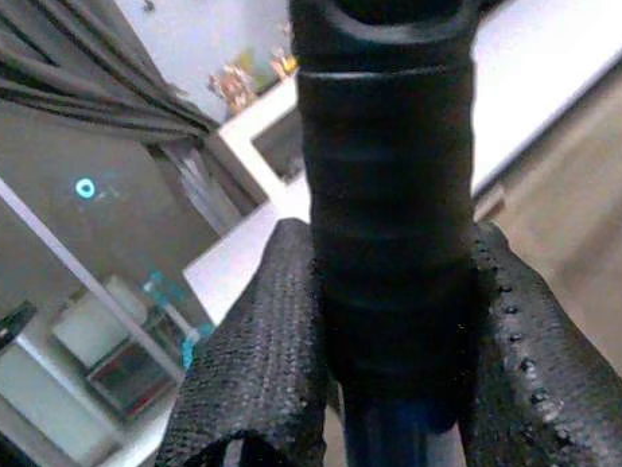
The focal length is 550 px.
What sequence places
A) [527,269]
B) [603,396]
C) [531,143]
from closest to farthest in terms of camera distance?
[603,396] < [527,269] < [531,143]

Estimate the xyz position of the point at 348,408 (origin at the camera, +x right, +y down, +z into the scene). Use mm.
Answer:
(6, 27, 86)

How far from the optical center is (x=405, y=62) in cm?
5.8

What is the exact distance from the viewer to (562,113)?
2.069ft

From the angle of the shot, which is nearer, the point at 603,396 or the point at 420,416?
the point at 603,396

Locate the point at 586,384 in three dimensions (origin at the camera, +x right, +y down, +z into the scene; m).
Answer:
(0.030, 0.016, 0.058)

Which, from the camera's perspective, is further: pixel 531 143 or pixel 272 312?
pixel 531 143

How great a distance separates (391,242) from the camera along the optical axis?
0.066 meters

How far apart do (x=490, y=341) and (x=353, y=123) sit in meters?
0.032

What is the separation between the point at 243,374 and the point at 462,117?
0.039 m

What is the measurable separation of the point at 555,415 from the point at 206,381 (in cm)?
3.8

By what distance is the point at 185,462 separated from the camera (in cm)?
5.8

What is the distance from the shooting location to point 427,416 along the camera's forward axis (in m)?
0.079

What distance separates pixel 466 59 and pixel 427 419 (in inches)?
1.99

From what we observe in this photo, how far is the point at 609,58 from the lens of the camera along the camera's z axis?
2.164 feet

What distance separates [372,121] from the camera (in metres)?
0.061

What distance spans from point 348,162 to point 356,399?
0.124ft

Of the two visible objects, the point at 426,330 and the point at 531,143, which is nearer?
the point at 426,330

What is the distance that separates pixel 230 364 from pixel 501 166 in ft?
1.992

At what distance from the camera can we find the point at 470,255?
0.238ft

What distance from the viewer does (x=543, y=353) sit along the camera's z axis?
0.061 meters

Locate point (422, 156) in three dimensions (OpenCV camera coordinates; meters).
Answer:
(0.013, -0.009, 0.062)

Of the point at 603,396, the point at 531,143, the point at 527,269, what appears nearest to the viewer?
the point at 603,396
